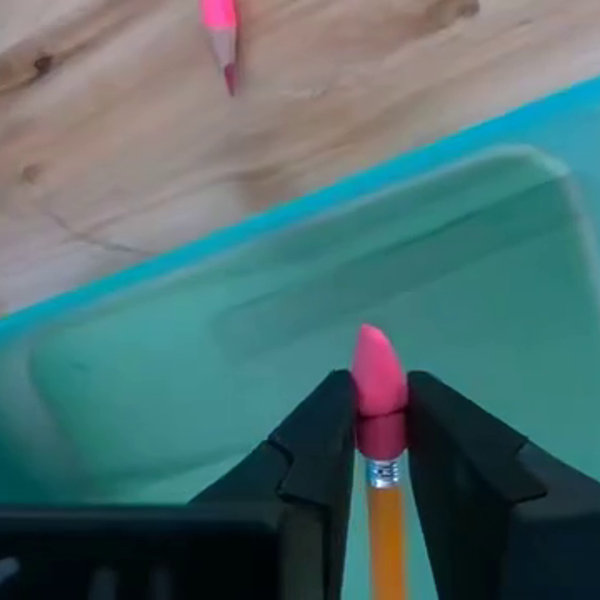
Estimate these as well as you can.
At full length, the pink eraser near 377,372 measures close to 16 mm.
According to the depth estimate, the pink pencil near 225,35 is 136 mm from the camera.
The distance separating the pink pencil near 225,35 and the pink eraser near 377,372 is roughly 96 mm.
